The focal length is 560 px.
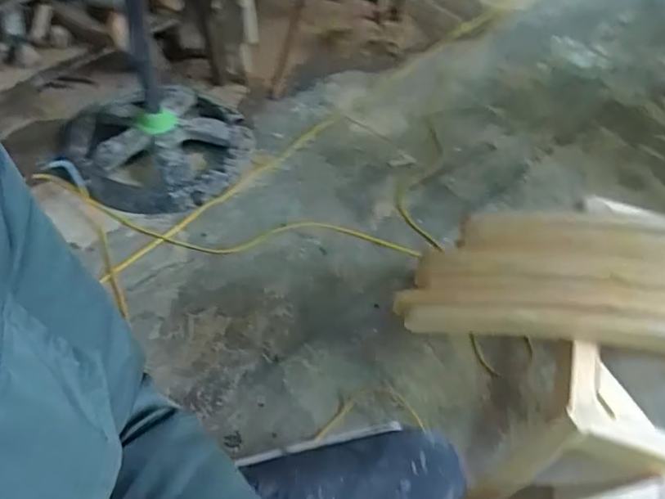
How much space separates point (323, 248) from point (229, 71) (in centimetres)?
68.9

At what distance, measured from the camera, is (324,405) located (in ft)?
3.67

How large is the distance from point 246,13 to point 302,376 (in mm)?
957

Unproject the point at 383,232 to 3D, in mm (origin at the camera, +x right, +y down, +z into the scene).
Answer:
(128, -42, 1416)

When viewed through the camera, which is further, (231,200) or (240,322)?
(231,200)

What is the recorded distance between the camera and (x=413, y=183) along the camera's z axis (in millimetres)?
1514

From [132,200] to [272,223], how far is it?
0.35 m

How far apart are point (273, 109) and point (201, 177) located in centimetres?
39.0

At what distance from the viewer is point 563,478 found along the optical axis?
1005mm

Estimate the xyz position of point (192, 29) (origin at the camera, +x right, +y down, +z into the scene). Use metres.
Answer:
(-0.387, -0.609, 1.545)

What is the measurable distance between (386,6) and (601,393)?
1617 millimetres

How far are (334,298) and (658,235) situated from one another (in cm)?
66.3

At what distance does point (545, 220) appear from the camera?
920 mm

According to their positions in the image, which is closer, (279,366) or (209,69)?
(279,366)

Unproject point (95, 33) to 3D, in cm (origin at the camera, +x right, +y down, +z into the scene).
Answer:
(-56.8, -51.6, 133.8)

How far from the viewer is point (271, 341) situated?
1.21 metres

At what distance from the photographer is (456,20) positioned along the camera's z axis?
194.7cm

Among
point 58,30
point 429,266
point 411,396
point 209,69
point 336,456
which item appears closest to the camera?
point 336,456

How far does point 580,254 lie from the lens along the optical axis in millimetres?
865

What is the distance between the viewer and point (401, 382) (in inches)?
44.96

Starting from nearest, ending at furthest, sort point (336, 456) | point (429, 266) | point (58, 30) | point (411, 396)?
point (336, 456) < point (429, 266) < point (411, 396) < point (58, 30)

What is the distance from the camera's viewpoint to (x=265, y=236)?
4.469 feet

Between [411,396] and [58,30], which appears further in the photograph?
[58,30]
